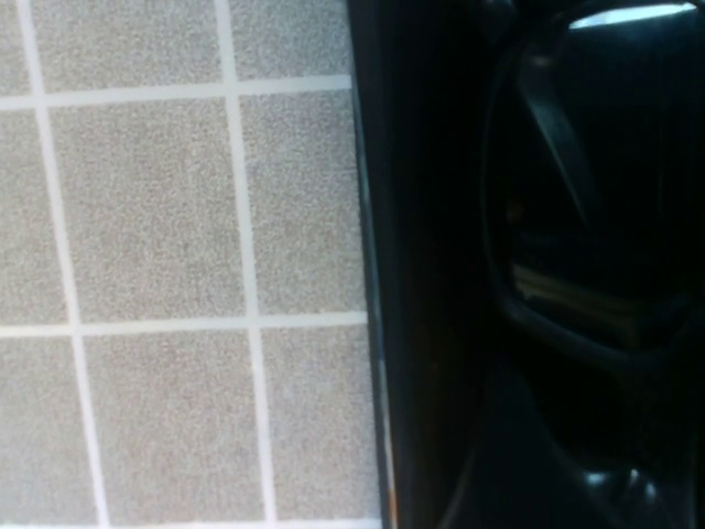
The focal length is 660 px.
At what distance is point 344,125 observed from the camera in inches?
5.28

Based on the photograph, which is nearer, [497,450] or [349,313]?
[497,450]

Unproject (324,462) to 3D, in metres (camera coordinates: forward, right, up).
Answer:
(0.148, -0.004, -0.043)

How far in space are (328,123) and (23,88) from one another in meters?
0.063

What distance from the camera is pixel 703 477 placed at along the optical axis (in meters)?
0.114

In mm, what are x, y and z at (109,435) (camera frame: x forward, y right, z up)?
(150, -53, -37)

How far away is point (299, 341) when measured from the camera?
0.143 metres

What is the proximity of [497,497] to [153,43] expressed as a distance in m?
0.108

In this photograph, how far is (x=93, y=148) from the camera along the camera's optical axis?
138 millimetres

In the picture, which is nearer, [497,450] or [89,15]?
[497,450]

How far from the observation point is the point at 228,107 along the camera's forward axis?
135 millimetres

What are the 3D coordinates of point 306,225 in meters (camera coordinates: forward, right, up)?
(0.138, -0.008, 0.010)

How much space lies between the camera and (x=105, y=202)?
140 millimetres

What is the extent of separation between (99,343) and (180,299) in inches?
0.82

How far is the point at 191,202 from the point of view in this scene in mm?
139

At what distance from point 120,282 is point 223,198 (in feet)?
0.096

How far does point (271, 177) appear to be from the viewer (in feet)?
0.449

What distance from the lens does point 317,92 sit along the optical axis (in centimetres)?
13.3

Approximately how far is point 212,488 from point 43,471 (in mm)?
39

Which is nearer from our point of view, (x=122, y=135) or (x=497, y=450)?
(x=497, y=450)

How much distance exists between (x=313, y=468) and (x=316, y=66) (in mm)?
87
